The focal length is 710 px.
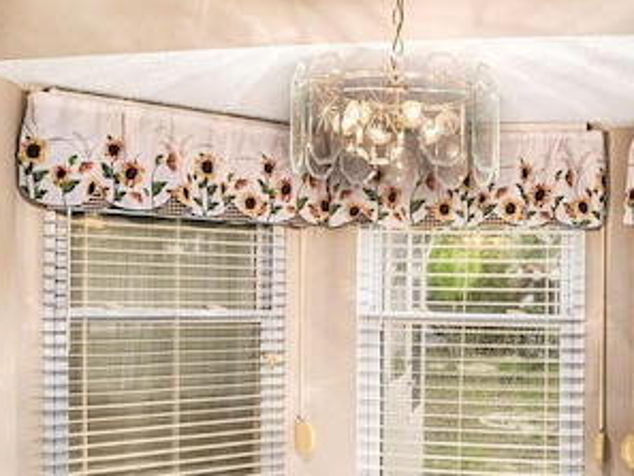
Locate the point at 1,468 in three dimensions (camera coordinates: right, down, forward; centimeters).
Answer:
(-101, 76, 247)

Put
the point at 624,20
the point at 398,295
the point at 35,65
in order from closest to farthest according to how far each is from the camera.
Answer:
the point at 624,20, the point at 35,65, the point at 398,295

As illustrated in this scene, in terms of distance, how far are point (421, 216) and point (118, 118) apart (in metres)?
1.10

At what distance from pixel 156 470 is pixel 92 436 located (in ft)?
0.86

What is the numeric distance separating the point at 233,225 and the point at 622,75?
1511mm

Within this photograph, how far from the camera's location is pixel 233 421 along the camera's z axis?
2.81m

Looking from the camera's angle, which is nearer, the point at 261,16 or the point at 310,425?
the point at 261,16

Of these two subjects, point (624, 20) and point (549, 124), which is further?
point (549, 124)

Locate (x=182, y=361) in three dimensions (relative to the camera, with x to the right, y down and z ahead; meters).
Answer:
(-0.49, 0.47, 2.76)

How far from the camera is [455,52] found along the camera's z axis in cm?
208

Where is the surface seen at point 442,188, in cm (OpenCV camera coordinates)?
(48, -18, 265)

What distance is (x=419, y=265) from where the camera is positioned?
283 cm

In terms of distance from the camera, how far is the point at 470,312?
2.75 meters

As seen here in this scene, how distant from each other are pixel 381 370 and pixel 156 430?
870mm

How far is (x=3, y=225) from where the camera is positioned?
2533 mm

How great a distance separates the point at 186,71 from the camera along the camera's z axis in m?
2.37

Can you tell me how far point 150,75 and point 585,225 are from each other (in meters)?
1.57

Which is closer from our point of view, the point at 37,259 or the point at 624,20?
the point at 624,20

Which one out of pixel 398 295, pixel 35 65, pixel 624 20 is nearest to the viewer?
pixel 624 20

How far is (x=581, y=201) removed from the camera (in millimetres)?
2535

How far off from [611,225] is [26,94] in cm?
210

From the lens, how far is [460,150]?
66.9 inches
